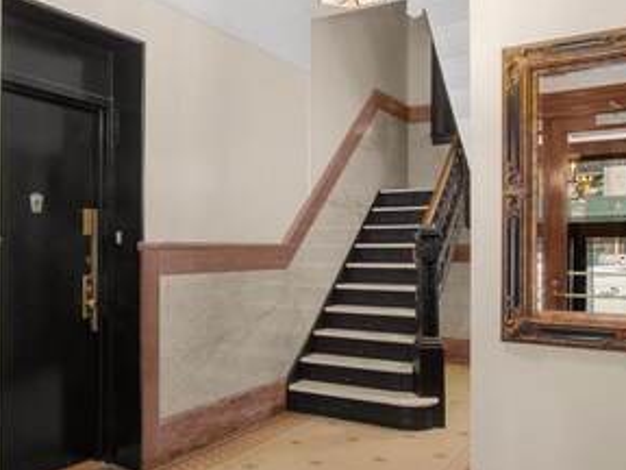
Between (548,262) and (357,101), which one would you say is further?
(357,101)

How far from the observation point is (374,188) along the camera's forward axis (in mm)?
7501

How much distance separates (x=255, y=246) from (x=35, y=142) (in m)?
1.94

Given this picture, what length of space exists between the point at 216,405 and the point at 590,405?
2345mm

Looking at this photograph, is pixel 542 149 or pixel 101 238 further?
pixel 101 238

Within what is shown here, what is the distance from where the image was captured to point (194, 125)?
13.7 ft

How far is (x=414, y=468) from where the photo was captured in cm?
394

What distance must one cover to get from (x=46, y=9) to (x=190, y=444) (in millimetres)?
2735

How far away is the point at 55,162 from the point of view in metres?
3.44

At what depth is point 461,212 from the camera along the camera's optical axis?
6.69 meters

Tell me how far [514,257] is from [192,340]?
6.84ft

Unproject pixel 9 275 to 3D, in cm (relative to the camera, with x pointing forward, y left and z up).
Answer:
(316, 162, -21)

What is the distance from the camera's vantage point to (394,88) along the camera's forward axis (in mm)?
8102

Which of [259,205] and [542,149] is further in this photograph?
[259,205]

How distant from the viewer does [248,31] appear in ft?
15.8

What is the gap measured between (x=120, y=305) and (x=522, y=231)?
7.26ft

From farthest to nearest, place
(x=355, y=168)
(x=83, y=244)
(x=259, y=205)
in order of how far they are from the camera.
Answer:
(x=355, y=168), (x=259, y=205), (x=83, y=244)

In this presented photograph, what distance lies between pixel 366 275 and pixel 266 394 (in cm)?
197

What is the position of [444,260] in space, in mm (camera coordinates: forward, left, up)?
(5778, -1090, -223)

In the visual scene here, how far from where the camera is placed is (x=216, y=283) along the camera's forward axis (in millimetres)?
4354

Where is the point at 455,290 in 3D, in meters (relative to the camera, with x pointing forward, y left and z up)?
(7.67, -1.57, -0.65)

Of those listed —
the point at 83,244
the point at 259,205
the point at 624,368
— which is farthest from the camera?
the point at 259,205

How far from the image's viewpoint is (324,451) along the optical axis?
4193mm
